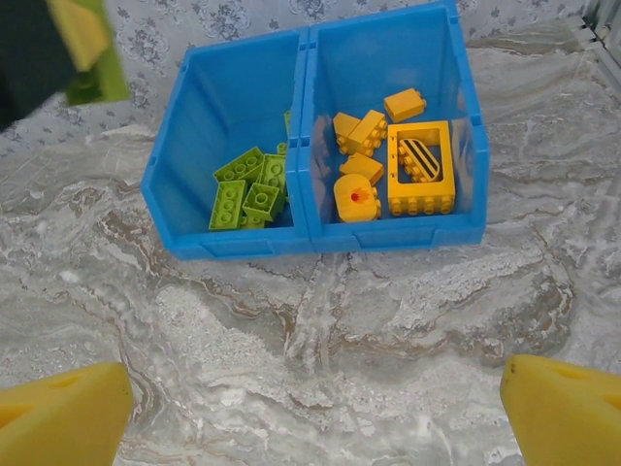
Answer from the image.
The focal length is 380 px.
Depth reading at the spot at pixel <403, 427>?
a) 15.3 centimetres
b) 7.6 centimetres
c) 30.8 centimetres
c) 30.8 centimetres
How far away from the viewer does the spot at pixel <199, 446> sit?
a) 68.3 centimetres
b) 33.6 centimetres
b) 33.6 centimetres
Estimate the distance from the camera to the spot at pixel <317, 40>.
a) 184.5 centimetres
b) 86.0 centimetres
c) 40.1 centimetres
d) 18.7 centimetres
c) 40.1 centimetres
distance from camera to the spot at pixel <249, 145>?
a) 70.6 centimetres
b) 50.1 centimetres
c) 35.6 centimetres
b) 50.1 centimetres
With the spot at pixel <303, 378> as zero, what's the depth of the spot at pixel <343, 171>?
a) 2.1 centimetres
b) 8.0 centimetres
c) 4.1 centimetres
b) 8.0 centimetres
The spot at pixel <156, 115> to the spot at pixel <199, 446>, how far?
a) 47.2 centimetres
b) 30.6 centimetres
a) 47.2 centimetres
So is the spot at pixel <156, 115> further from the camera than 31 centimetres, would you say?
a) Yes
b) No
a) Yes
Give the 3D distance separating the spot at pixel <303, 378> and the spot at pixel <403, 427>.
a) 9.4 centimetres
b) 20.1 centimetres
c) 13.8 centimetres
a) 9.4 centimetres
